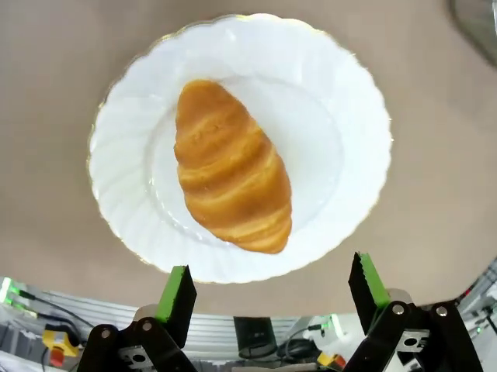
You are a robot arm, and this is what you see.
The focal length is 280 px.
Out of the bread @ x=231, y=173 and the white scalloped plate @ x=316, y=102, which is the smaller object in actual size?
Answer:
the bread
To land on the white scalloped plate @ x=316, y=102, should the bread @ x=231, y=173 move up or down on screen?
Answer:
up
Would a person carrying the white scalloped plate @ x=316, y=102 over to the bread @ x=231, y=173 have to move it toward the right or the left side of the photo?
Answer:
left
